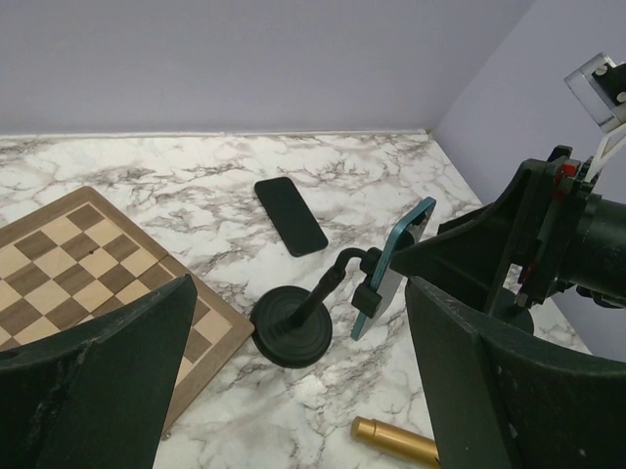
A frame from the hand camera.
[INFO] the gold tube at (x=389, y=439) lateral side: Right.
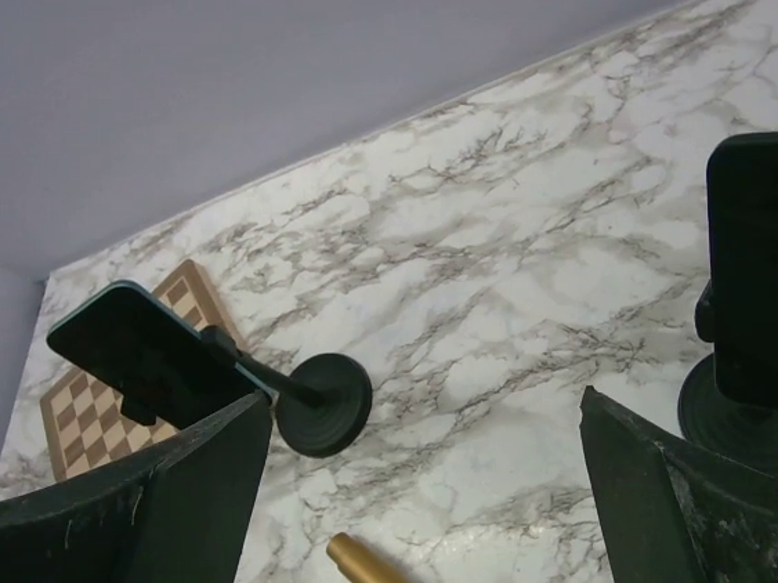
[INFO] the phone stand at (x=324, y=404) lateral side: Left.
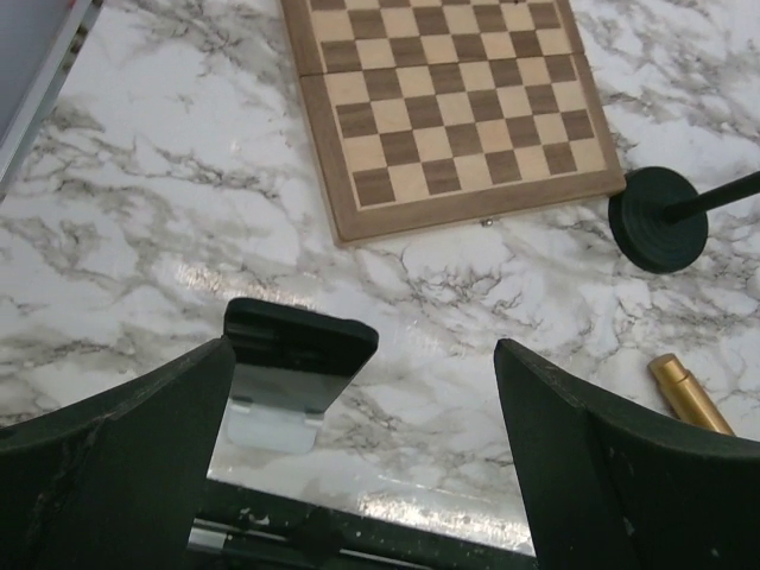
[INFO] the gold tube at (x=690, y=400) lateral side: Right.
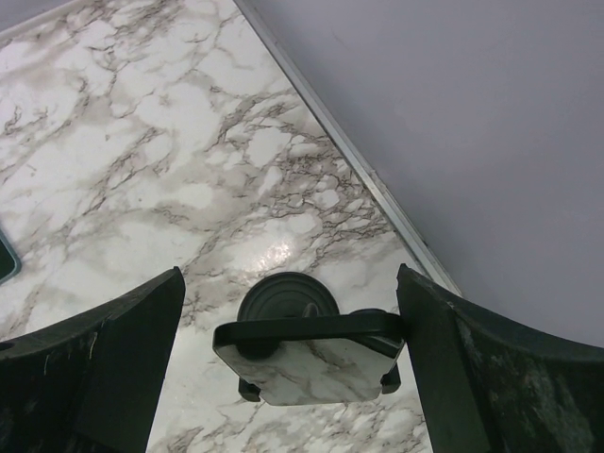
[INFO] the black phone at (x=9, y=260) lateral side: Left.
